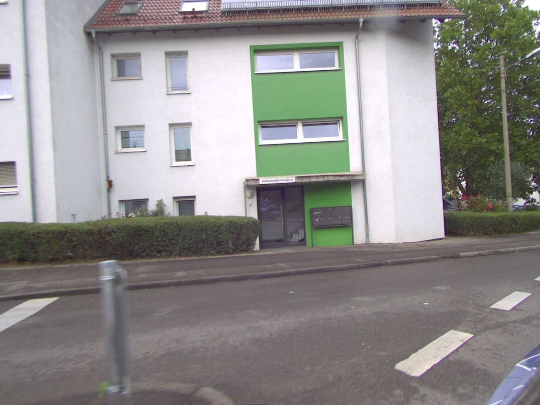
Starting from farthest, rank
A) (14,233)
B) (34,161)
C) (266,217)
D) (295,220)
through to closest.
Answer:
(266,217), (295,220), (34,161), (14,233)

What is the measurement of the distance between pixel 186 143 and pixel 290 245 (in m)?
5.71

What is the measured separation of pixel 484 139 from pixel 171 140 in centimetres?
1998

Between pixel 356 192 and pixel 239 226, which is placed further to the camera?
pixel 356 192

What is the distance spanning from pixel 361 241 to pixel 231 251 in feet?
18.2

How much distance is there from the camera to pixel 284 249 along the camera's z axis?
1139cm

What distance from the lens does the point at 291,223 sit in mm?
15823

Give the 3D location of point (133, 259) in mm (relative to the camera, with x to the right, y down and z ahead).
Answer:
(-3930, 1578, 9498)

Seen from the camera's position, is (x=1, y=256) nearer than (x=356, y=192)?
Yes

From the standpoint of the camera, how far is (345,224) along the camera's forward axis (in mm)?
13275

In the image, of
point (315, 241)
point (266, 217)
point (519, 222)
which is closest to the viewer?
point (315, 241)

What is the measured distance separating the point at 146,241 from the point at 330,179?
671 centimetres

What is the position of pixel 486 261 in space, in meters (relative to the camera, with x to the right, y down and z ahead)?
(5.99, 1.57, 9.52)

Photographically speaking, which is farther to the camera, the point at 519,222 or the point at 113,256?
the point at 519,222

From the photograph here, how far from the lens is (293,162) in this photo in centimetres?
1315

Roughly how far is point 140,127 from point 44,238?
5.77 m

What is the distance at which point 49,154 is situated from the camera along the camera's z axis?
967 centimetres

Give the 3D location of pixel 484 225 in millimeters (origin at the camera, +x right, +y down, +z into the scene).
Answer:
(10135, 1029, 16240)

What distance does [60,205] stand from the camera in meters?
9.91

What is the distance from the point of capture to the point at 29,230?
858cm

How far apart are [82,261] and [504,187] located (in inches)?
959

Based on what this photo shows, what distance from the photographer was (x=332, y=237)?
1325cm

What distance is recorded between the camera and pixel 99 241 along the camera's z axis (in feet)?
30.4
